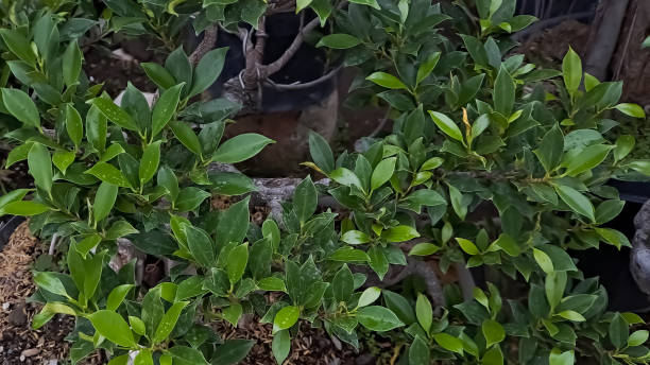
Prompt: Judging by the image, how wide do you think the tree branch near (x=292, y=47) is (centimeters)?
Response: Roughly 1.1 centimeters.

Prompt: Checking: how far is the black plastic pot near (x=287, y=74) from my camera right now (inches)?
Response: It's 44.7 inches away.

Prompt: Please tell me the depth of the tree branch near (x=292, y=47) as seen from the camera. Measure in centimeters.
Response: Depth: 99.2 centimeters.

